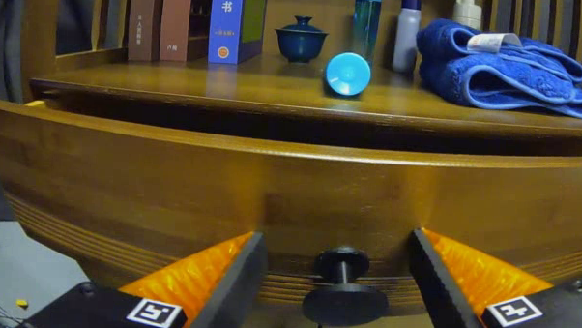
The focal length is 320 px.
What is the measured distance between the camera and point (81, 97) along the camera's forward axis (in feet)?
0.647

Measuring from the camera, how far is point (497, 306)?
0.070m

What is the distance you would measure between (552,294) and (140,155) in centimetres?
17.7

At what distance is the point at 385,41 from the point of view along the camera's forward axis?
0.464 m

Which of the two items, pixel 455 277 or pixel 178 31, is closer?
pixel 455 277

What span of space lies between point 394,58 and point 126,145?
0.378 metres

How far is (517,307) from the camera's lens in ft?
0.214

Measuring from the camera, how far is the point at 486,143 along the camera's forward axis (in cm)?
17.8

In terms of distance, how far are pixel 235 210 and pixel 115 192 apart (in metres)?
0.070

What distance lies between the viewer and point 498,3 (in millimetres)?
370

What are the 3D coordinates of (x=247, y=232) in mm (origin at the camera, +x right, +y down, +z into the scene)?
(-22, 40, 155)

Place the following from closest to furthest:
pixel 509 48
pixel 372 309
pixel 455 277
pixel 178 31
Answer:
pixel 455 277 < pixel 372 309 < pixel 509 48 < pixel 178 31

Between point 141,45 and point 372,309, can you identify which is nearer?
point 372,309

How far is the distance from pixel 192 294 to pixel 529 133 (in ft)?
0.710

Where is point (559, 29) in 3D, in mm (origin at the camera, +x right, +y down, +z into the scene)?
(318, -170, 242)

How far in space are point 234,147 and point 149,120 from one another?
0.098m

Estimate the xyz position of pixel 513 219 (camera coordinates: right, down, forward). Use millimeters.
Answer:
(119, 41, 142)

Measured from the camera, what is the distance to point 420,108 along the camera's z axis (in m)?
0.195

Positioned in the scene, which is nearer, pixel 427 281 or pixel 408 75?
pixel 427 281

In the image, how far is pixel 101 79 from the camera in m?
0.214

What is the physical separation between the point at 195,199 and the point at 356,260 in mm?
85

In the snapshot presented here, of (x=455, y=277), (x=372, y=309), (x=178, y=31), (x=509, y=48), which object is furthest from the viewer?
(x=178, y=31)

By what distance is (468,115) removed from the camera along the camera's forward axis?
185 mm
